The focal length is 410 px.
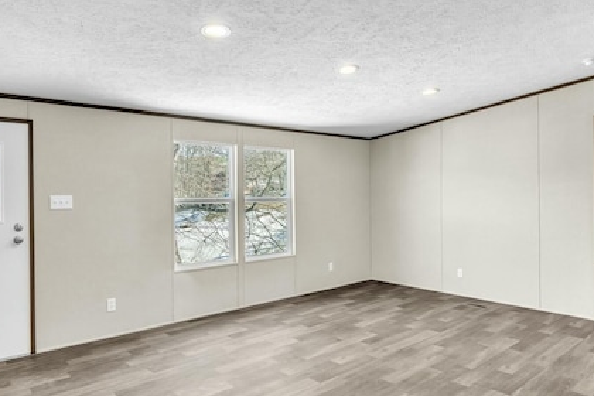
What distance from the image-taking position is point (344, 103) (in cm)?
449

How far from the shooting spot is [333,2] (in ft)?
7.75

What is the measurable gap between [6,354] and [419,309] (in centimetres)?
410

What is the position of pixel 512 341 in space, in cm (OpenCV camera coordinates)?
(198, 132, 363)

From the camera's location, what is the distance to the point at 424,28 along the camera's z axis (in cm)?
279

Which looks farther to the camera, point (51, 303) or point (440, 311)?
point (440, 311)

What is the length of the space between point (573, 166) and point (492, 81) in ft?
4.34

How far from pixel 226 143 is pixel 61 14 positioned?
269cm

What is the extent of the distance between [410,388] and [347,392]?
1.49 feet

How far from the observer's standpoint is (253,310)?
497cm

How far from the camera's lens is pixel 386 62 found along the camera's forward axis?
3366 mm

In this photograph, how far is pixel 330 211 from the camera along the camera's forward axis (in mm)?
6032

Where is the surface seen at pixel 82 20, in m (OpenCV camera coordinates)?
(-1.20, -1.00, 2.42)

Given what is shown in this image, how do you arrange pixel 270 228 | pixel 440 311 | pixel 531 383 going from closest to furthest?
pixel 531 383
pixel 440 311
pixel 270 228

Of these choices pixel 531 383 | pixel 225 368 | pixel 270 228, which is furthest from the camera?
pixel 270 228

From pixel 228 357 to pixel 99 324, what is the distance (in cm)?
143

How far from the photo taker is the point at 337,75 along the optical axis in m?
3.61

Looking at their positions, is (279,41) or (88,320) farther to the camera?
(88,320)

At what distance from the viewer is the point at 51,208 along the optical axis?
3846mm

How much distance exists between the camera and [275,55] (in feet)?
10.1

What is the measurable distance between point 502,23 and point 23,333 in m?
4.57

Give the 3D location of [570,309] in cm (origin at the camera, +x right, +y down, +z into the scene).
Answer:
(297, 121, 426)

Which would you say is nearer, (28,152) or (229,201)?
(28,152)
